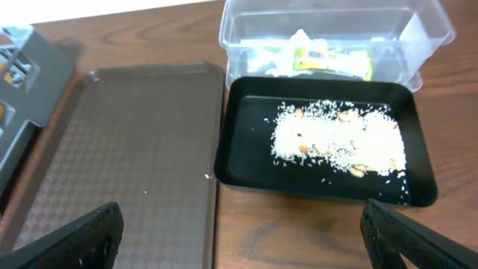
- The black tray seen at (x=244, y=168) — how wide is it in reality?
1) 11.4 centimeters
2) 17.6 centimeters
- 2)
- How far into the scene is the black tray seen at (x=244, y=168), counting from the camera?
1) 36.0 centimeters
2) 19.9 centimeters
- 1)
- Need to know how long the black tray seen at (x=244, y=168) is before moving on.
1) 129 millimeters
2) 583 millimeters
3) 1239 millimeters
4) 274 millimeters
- 4)
